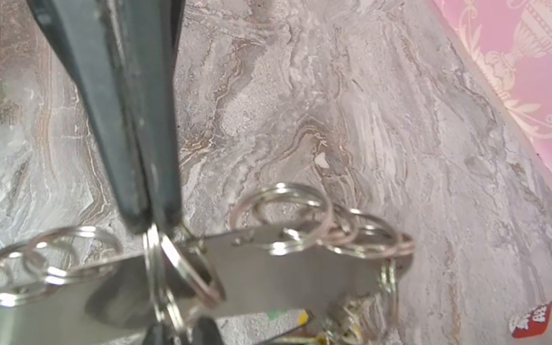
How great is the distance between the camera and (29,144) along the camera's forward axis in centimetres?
50.2

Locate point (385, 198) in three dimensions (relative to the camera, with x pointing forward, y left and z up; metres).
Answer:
(0.639, -0.128, -0.023)

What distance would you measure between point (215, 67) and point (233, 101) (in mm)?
55

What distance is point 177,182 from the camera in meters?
0.077

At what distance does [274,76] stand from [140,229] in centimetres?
60.7

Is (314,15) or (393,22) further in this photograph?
(393,22)

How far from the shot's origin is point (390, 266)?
0.146 m

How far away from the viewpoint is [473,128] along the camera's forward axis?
0.749 metres

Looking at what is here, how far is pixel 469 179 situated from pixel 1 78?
2.017 feet

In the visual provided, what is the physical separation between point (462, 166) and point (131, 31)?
68.7 cm

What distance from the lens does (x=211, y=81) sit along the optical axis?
630 mm

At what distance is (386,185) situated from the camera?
2.129ft

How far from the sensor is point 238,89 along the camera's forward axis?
638mm

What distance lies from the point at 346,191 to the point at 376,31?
0.966 ft

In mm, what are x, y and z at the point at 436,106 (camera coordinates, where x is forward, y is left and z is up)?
(745, -226, 97)

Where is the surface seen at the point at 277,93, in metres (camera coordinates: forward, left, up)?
(0.657, 0.001, 0.104)

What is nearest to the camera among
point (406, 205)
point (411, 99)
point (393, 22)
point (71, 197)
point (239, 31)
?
point (71, 197)

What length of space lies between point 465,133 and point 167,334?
0.711m

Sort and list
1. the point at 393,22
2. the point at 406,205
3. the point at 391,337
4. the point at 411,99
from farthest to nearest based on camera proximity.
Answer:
1. the point at 393,22
2. the point at 411,99
3. the point at 406,205
4. the point at 391,337

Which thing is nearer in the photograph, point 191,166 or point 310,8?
point 191,166

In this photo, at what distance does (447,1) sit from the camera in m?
0.876

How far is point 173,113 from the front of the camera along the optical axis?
7.6 centimetres
